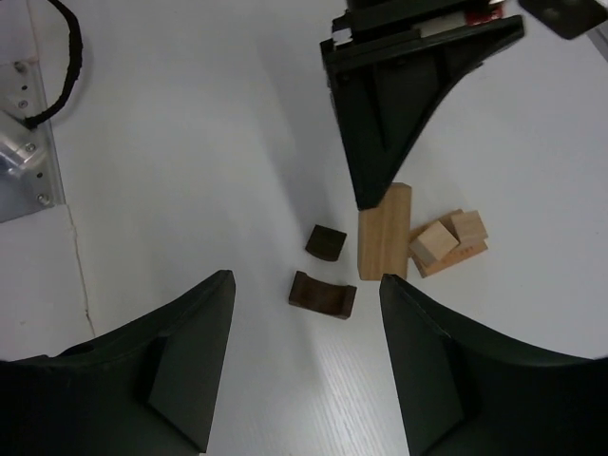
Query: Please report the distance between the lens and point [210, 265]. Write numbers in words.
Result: thirty-eight centimetres
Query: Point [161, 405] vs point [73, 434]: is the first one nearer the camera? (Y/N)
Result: N
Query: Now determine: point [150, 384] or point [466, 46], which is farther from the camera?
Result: point [466, 46]
